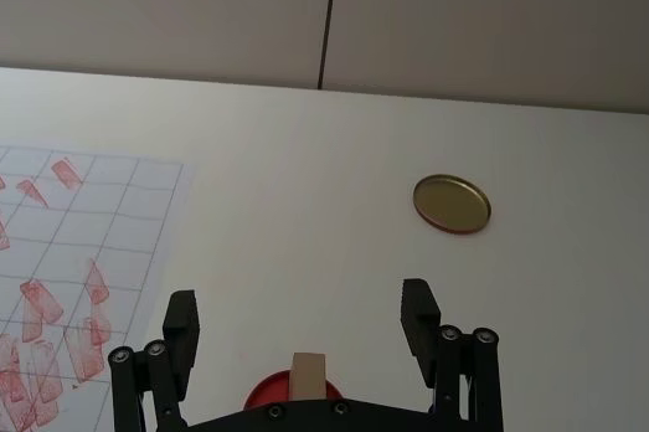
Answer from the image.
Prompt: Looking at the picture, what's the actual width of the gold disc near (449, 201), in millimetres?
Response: Approximately 66 millimetres

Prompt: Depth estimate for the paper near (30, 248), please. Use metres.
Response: Approximately 0.358 metres

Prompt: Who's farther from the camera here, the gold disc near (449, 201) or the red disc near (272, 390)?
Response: The gold disc

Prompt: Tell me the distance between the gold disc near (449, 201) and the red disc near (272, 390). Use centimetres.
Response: Approximately 22.3 centimetres

